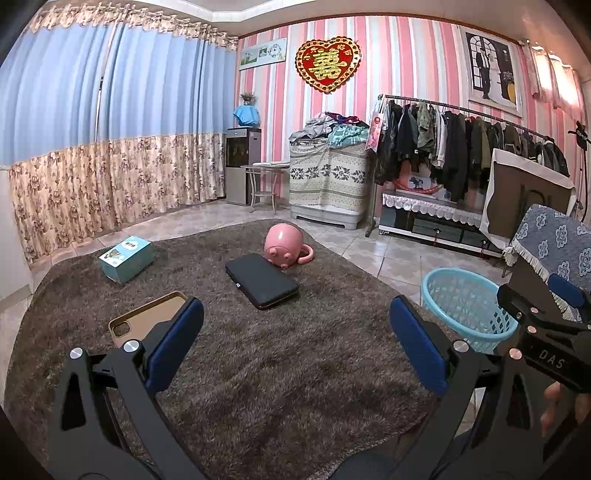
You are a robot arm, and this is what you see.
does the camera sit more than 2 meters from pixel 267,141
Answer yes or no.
yes
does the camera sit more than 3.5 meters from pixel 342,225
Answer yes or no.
no
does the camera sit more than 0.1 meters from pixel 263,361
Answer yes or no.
yes
